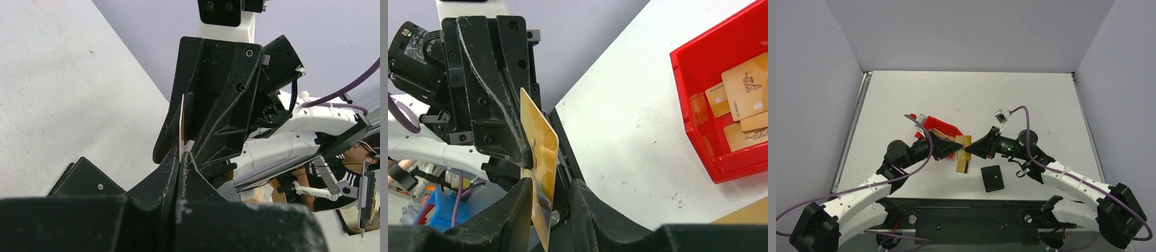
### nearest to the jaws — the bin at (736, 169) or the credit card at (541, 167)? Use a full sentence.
From the fingertips, the nearer of the bin at (736, 169) and the credit card at (541, 167) is the credit card.

